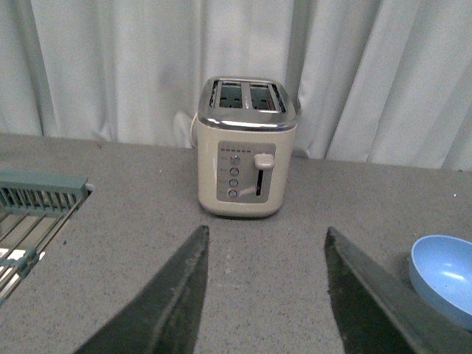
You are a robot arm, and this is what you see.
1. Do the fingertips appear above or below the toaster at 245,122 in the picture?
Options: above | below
below
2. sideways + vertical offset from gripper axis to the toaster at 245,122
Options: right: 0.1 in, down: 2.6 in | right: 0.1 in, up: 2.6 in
right: 0.1 in, down: 2.6 in
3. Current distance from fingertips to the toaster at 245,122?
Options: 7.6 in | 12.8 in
12.8 in
